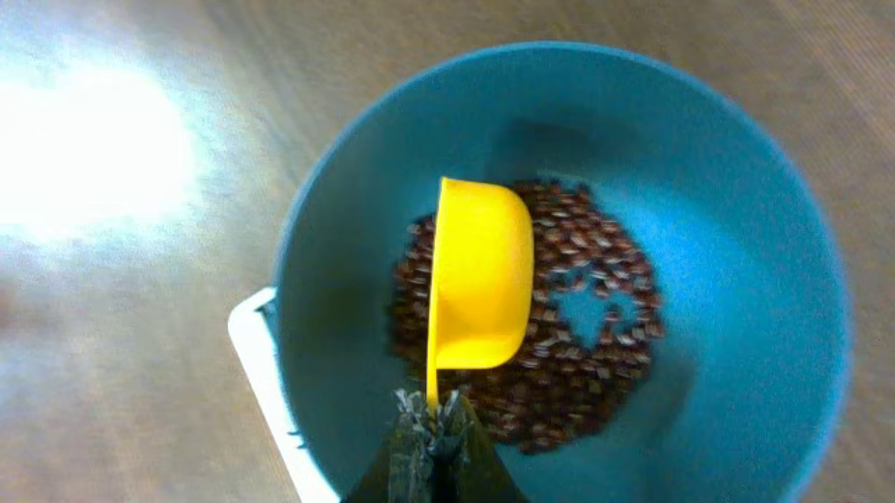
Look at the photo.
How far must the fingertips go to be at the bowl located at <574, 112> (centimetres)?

about 12.3 centimetres

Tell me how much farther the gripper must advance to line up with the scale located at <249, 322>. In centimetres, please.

about 13.2 centimetres

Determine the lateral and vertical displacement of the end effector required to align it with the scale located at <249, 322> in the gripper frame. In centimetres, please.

10.5 centimetres left and 6.4 centimetres down

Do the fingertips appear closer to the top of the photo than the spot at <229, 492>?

yes

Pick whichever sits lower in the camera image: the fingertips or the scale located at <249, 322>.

the fingertips

